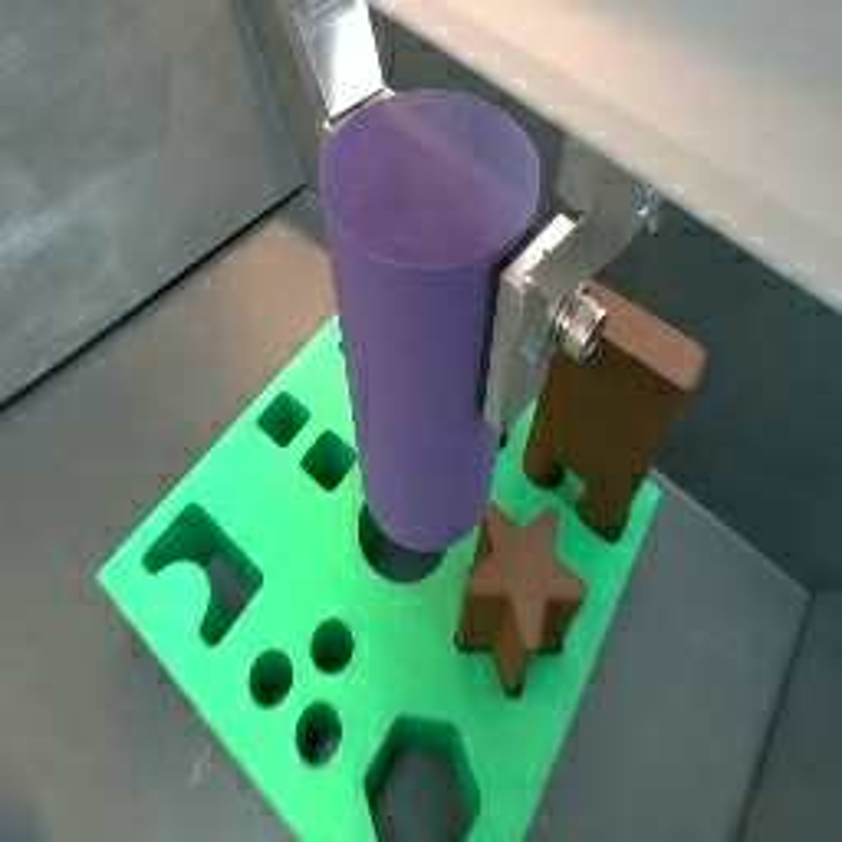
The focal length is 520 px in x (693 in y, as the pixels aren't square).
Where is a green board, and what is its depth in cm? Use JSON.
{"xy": [304, 652], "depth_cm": 25.8}
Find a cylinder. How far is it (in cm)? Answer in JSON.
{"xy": [425, 195], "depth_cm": 11.8}
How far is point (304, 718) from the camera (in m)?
0.250
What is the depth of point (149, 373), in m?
0.406
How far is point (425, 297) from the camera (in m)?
0.113
